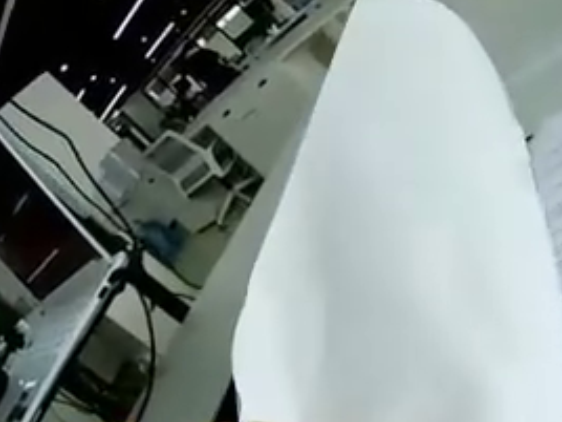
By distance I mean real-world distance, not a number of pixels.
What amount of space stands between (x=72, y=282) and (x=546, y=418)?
1.973 feet

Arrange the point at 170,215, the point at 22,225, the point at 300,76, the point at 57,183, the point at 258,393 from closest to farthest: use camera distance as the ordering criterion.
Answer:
the point at 258,393, the point at 57,183, the point at 22,225, the point at 300,76, the point at 170,215

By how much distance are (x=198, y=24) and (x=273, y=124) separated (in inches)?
132.46

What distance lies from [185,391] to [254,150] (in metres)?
2.56

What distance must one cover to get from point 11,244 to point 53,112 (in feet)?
13.94

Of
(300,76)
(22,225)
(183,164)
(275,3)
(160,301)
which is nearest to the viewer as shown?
(22,225)

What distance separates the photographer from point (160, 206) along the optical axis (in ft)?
12.29

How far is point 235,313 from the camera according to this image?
19.84 inches

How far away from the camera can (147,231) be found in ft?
12.92

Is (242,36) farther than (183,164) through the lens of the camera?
Yes

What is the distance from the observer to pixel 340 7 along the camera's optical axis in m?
2.37

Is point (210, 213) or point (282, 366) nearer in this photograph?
point (282, 366)

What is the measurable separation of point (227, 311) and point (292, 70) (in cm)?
229.2

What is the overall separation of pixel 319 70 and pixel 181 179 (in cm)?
136.5

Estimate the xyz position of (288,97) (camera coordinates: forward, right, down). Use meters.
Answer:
(2.583, 0.052, -0.675)

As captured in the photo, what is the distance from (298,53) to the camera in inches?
108.18

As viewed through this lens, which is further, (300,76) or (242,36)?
(242,36)

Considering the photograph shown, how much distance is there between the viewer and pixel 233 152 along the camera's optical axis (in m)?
3.32

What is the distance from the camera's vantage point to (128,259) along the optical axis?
1.797 feet

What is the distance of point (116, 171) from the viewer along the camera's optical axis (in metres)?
3.78

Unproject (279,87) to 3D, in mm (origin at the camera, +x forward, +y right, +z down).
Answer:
(2560, 4, -735)

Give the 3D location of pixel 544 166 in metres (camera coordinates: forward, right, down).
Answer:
(0.272, 0.186, -0.033)

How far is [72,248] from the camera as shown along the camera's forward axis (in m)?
0.53
